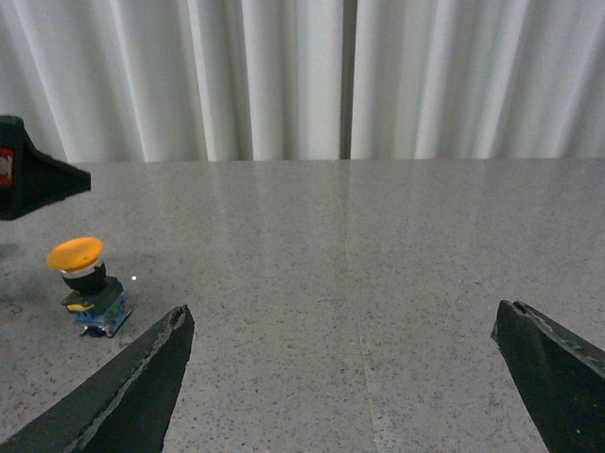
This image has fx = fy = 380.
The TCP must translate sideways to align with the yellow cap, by 18.2 centimetres left.
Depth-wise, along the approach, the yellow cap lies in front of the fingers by 15.9 centimetres.
